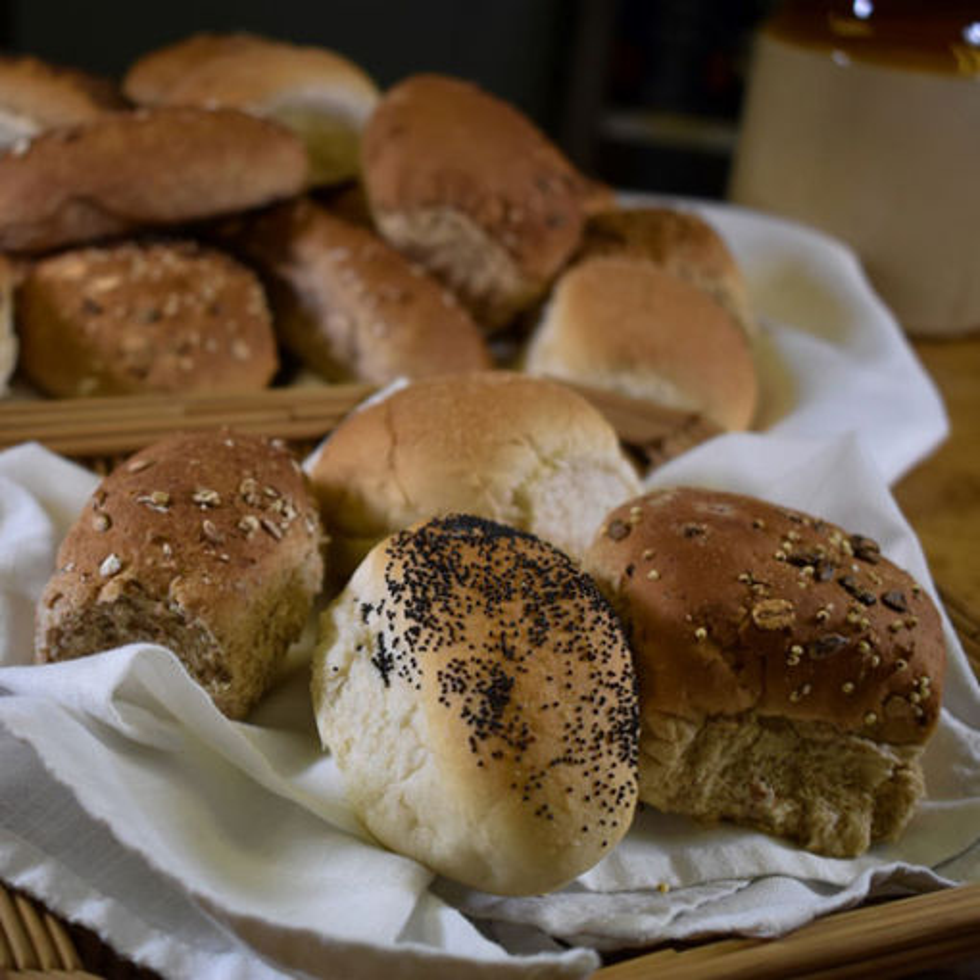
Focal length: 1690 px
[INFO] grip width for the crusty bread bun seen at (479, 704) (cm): 7.3
